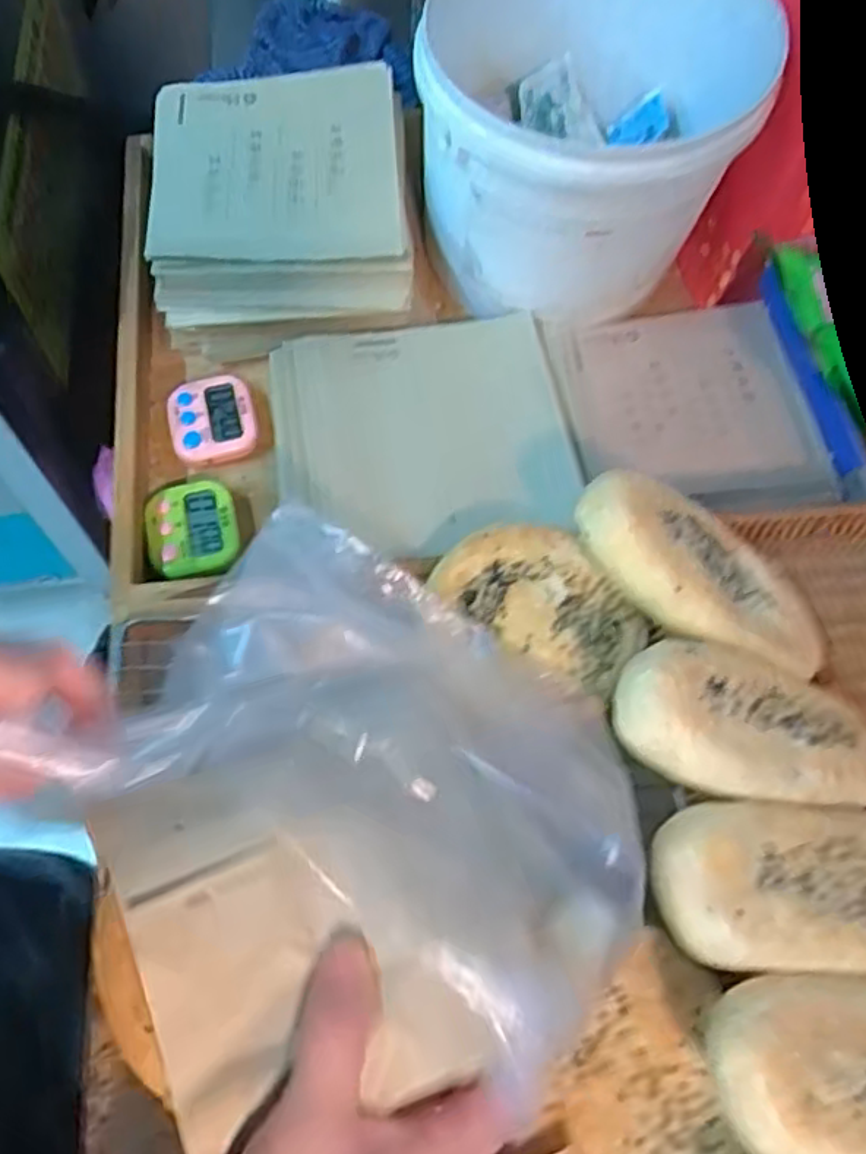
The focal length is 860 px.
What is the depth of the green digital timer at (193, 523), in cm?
56.0
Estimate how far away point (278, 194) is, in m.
0.581
